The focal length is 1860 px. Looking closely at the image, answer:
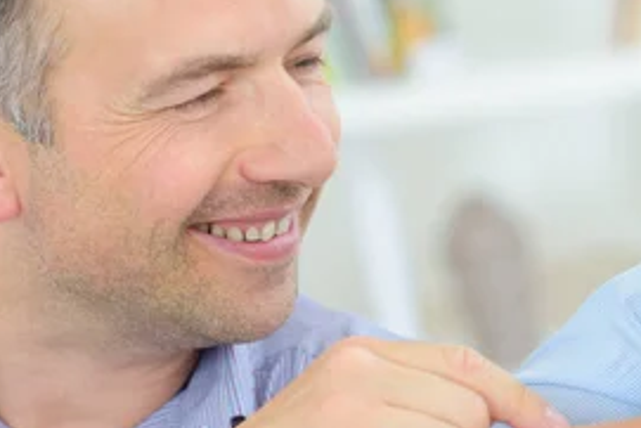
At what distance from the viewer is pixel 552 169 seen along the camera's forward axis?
4695mm

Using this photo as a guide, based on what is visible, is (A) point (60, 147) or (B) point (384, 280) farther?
(B) point (384, 280)

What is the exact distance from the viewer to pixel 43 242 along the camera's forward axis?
169cm

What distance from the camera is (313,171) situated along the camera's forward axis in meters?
1.64

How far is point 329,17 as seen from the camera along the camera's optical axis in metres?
1.72

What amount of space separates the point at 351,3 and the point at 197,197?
239cm

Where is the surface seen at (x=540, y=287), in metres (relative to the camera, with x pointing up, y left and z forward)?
(-0.17, -0.50, 4.26)

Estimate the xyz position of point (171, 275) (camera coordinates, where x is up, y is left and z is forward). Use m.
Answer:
(-0.05, 0.13, 1.63)

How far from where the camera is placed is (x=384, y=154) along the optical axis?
15.7 ft

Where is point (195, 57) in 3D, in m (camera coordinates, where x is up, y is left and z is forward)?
(0.13, 0.11, 1.61)

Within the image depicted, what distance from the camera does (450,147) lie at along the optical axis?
15.6 ft

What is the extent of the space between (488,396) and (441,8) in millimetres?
2980

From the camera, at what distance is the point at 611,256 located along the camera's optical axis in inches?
181

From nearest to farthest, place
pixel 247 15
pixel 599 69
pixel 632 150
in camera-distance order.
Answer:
pixel 247 15, pixel 599 69, pixel 632 150

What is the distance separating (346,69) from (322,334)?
238cm

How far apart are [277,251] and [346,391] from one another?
1.50 ft

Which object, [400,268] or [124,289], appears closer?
[124,289]

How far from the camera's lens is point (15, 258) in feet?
5.62

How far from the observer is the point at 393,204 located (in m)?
4.67

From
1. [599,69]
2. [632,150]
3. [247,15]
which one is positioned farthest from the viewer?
[632,150]

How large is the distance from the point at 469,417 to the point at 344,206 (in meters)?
3.69

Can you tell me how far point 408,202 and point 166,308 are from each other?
3186 millimetres

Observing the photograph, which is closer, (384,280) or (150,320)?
(150,320)
